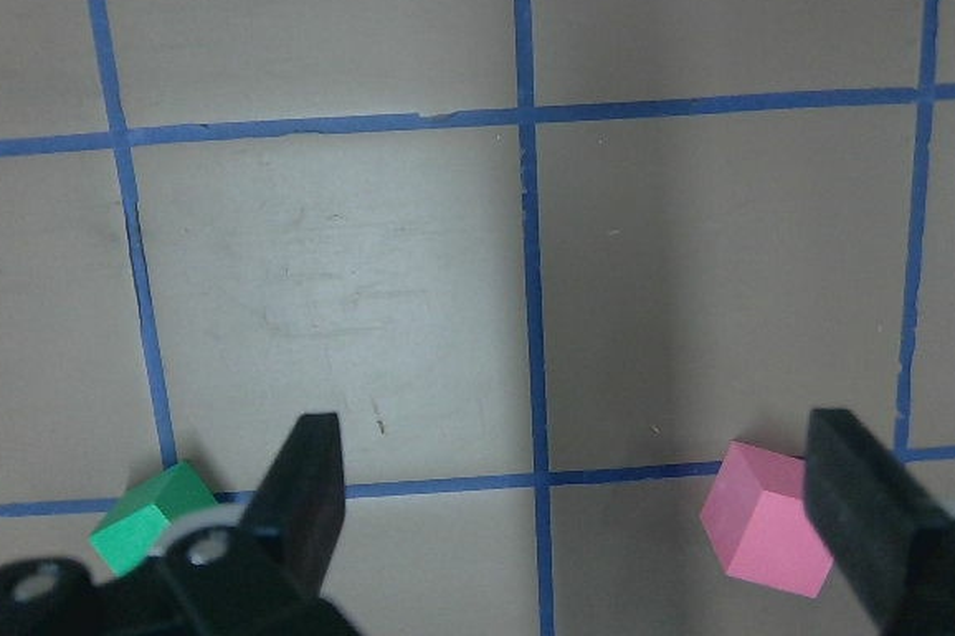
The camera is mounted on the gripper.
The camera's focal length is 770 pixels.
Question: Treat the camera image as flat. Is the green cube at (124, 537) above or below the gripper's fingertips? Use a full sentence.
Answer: In the camera image, the green cube at (124, 537) is below the gripper's fingertips.

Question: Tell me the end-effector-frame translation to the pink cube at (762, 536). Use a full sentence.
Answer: Using the gripper's own axes, the move from the fingertips to the pink cube at (762, 536) is 5.0 inches right, 7.7 inches down and 10.5 inches forward.

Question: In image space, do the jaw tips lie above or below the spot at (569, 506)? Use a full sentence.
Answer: In the shot, the jaw tips are above the spot at (569, 506).

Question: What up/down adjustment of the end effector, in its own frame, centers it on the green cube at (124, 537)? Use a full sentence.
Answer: The up/down move of the end effector in its own frame that lines it up with the green cube at (124, 537) is 7.8 inches down.

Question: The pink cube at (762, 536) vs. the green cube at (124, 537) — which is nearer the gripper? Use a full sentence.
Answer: Of the pink cube at (762, 536) and the green cube at (124, 537), the manipulator's fingertips sit nearer to the pink cube.

